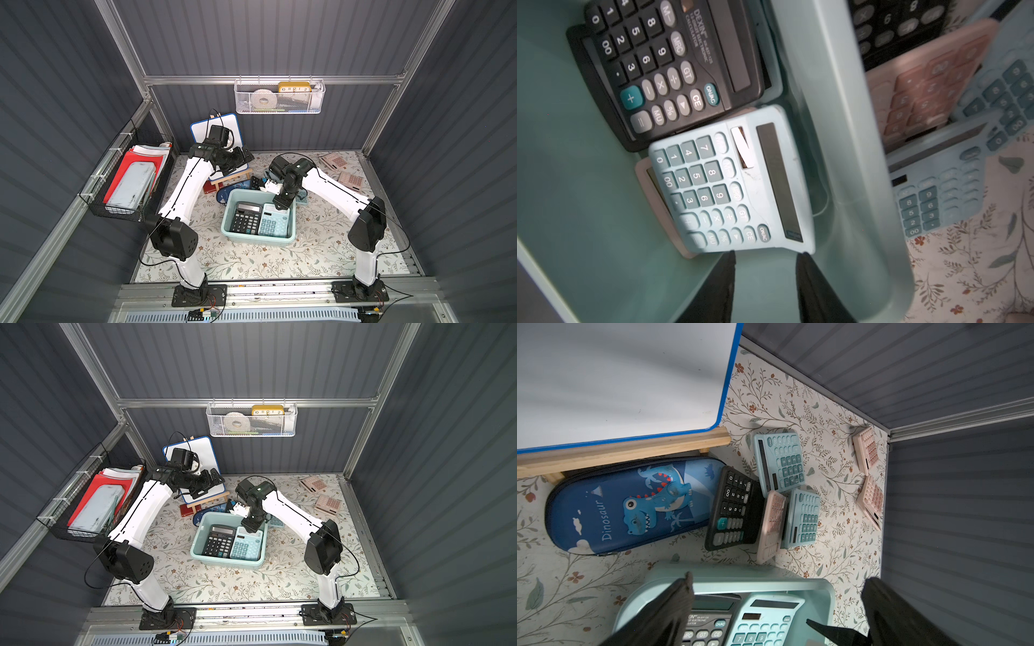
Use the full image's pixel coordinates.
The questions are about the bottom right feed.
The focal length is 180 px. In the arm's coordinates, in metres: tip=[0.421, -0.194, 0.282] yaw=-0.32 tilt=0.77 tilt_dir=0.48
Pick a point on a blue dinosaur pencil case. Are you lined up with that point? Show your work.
Blue dinosaur pencil case: at (629, 504)
Spot straight below the gripper: (691, 525)
Gap right in the picture ≈ -0.080 m
Gap up in the picture ≈ 0.034 m
Picture right, in the arm's axes = (cos(yaw), sin(yaw)) = (cos(-0.32), sin(-0.32)) = (0.949, -0.315)
Picture up, in the arm's axes = (-sin(yaw), cos(yaw)) = (0.315, 0.949)
Move = gap right × picture right + gap up × picture up = -0.080 × (0.949, -0.315) + 0.034 × (0.315, 0.949) = (-0.065, 0.057) m
New position = tip + move = (0.421, -0.194) + (-0.065, 0.057) = (0.356, -0.137) m
Distance to move = √((-0.065)² + 0.057²) = 0.086 m
Lined up (within 0.02 m)? 0.086 ≥ 0.02, so no
